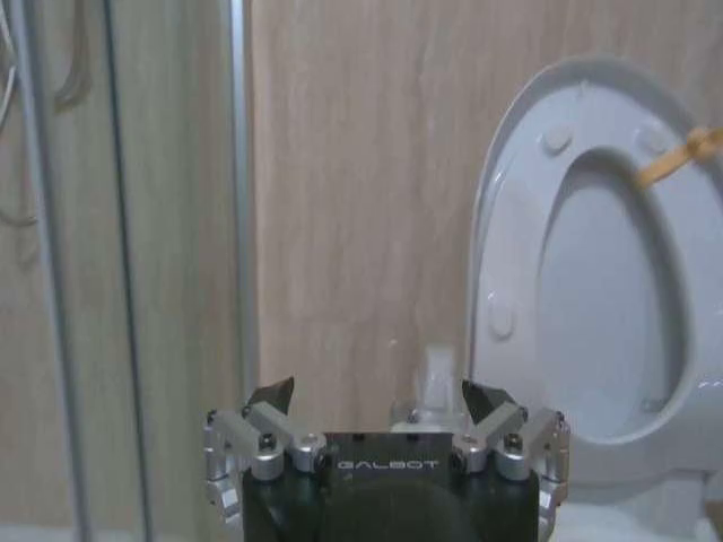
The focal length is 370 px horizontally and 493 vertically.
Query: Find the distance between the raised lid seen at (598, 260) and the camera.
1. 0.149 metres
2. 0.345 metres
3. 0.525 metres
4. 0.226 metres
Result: 3
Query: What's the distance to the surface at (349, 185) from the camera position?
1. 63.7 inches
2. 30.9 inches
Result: 2
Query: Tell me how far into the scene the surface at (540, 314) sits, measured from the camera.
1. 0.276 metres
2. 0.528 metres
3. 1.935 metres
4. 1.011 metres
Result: 2
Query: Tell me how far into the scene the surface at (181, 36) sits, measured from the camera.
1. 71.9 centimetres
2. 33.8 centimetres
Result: 1
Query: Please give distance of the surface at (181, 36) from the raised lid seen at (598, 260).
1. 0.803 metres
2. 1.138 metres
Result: 1
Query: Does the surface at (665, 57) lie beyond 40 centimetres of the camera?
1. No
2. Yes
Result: 2
